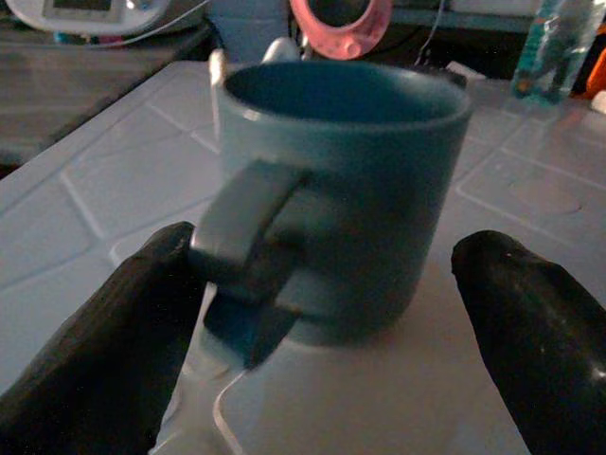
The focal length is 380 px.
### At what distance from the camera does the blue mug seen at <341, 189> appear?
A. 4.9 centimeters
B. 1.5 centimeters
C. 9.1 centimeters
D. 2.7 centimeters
C

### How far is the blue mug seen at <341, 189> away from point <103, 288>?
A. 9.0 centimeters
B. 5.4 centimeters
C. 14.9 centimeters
B

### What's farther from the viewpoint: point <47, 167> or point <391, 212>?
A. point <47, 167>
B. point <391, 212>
A

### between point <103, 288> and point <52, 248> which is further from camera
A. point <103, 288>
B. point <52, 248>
B

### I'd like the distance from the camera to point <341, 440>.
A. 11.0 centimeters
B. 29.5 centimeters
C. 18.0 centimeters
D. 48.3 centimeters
A

